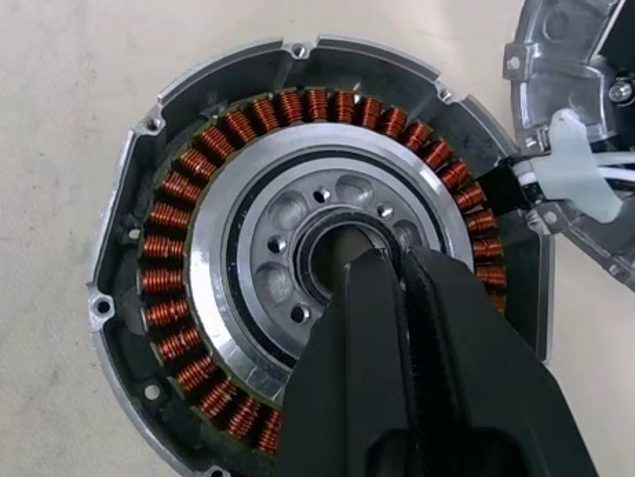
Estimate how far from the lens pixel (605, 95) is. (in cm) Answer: 10.4
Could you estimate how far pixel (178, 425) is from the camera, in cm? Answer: 10.0
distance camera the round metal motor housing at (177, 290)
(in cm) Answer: 10.3
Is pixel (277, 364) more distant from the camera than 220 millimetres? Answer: no
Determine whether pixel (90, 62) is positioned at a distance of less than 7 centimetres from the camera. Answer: no
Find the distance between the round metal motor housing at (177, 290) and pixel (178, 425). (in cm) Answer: 2.4
